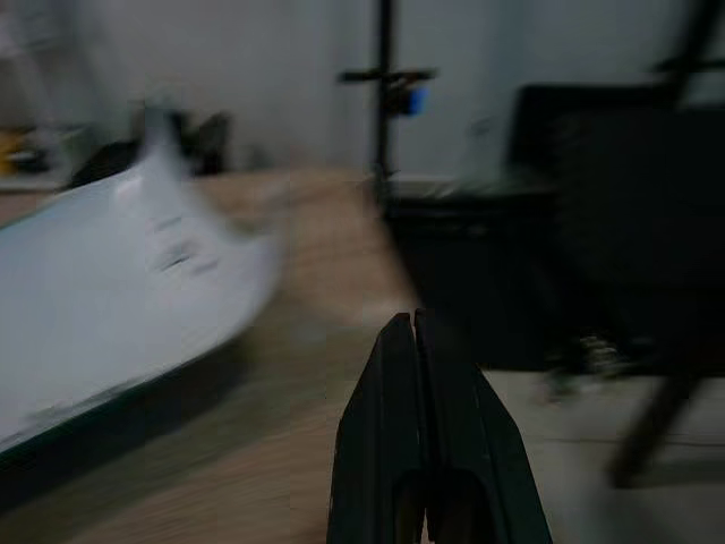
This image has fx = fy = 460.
Could you estimate how far the spot at pixel (467, 445) is from the camera?
=> 6.9 centimetres.
Let me know the depth of the spot at pixel (412, 439).
=> 6.9 centimetres.
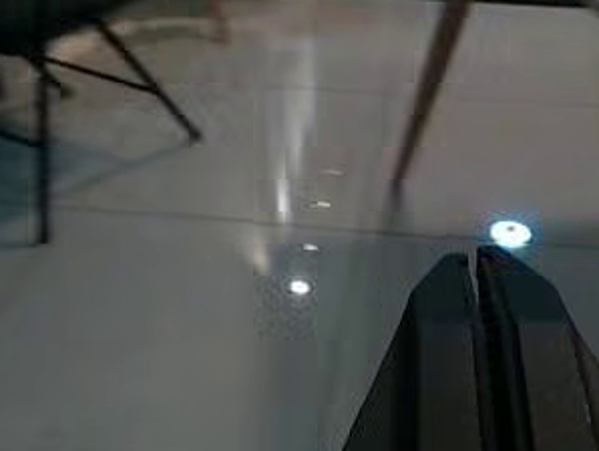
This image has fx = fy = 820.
Could you estimate how far the spot at pixel (545, 395) is from the camera?
=> 7.7 centimetres.
Let me know the depth of the spot at pixel (551, 433).
=> 7.5 centimetres.
